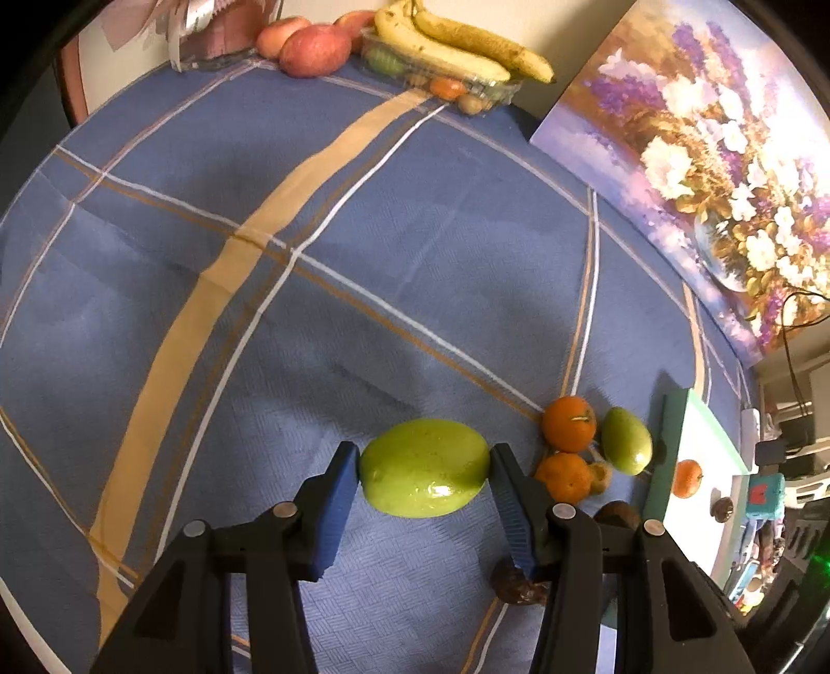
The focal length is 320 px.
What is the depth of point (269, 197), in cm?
16.7
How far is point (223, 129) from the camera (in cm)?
17.0
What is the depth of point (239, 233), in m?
0.155
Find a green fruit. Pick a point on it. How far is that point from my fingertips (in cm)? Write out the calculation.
Where the fingertips would meet: at (419, 447), depth ≈ 13.1 cm
Green fruit: at (425, 466), depth ≈ 10.1 cm
Forward = object depth − fingertip depth = 10.1 − 13.1 = -3.0 cm
Right of the fingertips ≈ 0.2 cm
Down from the fingertips ≈ -0.1 cm
Straight-line distance = √(forward² + right² + down²) = √((-3.0)² + 0.2² + (-0.1)²) = 3.0 cm
